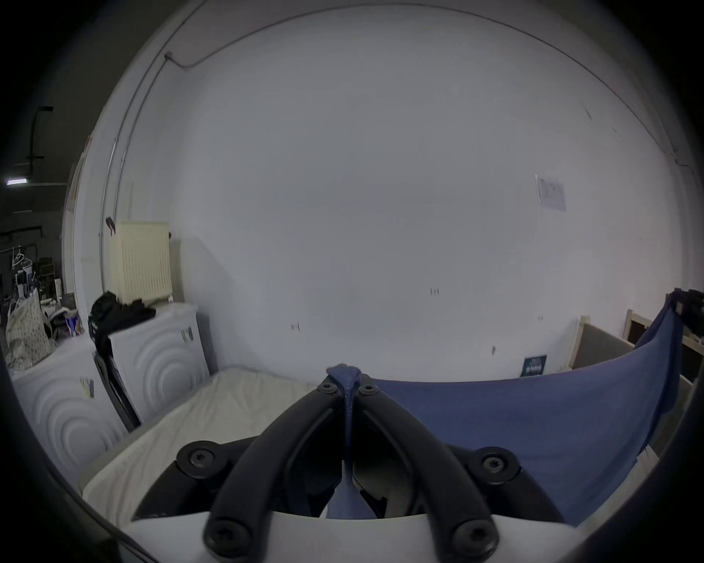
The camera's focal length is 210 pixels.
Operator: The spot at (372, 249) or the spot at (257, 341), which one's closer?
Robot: The spot at (372, 249).
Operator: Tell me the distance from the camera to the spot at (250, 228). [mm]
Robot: About 964 mm.
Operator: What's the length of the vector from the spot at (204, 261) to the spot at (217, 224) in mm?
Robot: About 255 mm.
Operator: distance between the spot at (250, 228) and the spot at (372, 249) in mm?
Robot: About 624 mm.
